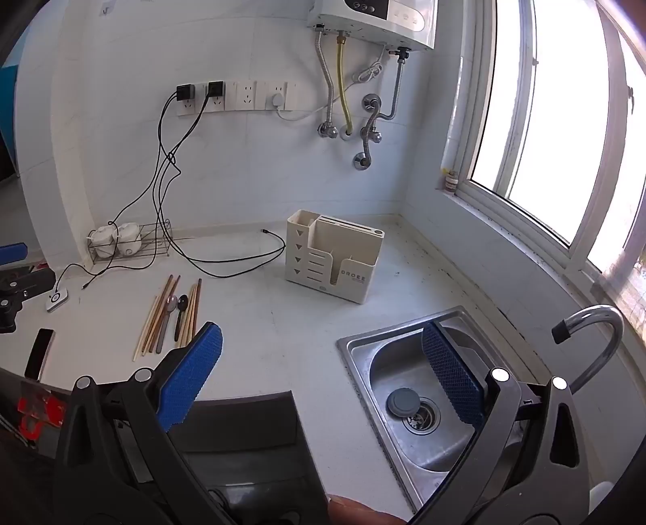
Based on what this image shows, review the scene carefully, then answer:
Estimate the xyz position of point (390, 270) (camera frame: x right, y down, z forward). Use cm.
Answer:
(20.7, 4.5, 72.2)

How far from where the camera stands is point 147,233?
0.697 meters

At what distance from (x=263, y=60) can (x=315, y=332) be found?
720 millimetres

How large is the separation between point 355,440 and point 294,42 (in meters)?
0.933

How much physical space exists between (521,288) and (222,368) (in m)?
0.721

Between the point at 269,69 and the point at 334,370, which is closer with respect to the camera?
the point at 334,370

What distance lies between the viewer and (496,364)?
454 millimetres

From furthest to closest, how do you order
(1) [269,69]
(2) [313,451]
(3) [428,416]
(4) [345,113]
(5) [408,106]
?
(5) [408,106]
(4) [345,113]
(1) [269,69]
(3) [428,416]
(2) [313,451]

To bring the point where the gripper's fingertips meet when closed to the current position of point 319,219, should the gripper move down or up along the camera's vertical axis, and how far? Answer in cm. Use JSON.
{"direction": "up", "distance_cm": 11.7}

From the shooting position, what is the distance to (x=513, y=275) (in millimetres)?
508

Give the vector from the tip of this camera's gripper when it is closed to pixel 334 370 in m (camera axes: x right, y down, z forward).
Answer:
(0.024, 0.183, 0.307)

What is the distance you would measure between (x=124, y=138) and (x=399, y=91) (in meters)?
0.850

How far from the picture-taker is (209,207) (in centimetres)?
73.6

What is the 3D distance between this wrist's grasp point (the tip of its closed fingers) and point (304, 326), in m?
0.410

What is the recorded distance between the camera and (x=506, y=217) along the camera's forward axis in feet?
1.877

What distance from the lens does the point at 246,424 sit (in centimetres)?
49.7

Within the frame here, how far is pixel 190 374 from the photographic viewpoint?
77 mm

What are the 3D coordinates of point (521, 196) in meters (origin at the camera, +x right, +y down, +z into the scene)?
(0.612, -0.180, 0.561)

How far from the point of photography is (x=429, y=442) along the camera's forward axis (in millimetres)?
427

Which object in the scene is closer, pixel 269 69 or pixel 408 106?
pixel 269 69

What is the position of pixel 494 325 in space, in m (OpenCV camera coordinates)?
(0.488, 0.197, 0.554)

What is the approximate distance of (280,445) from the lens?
82.6 centimetres

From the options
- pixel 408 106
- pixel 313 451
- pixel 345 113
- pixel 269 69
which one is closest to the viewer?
pixel 313 451

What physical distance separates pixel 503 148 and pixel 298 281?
74.1 centimetres

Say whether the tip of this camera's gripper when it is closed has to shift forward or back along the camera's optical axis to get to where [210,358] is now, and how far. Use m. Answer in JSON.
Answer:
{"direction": "back", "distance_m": 0.036}

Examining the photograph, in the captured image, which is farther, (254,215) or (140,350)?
(254,215)

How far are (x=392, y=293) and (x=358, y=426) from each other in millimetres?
370
